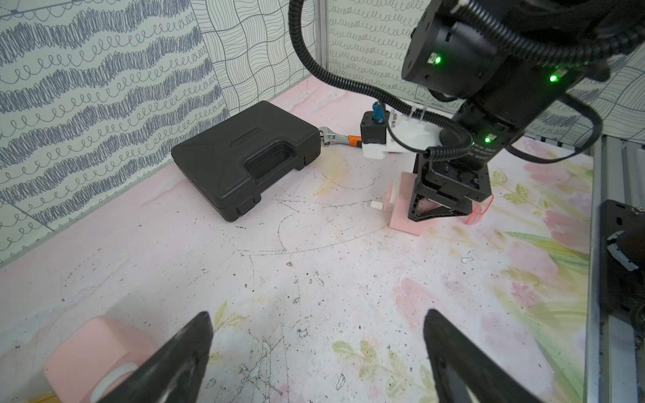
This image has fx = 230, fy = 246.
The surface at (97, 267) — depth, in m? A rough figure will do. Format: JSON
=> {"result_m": 0.35}
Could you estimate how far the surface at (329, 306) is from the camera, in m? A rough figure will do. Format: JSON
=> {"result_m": 0.30}
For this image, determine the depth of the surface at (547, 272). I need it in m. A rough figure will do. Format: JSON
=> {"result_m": 0.31}
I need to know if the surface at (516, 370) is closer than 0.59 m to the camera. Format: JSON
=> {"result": true}
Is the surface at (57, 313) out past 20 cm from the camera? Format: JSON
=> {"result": true}
